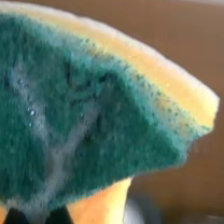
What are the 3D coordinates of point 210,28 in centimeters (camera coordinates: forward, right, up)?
(44.0, 11.4, 9.9)

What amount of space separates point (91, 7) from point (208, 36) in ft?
0.463

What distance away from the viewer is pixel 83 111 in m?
0.088

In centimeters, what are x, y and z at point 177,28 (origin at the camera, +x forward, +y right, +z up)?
(43.1, 7.4, 9.9)

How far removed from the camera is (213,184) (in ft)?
1.135

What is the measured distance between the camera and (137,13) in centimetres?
43.3

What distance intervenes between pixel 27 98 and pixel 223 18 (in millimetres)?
409

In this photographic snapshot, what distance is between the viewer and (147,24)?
428 mm

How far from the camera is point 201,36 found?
1.415 feet

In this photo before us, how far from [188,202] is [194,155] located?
1.85 inches

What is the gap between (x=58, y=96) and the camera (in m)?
0.087

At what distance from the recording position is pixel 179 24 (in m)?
0.435

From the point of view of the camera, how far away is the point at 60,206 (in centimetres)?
8.8
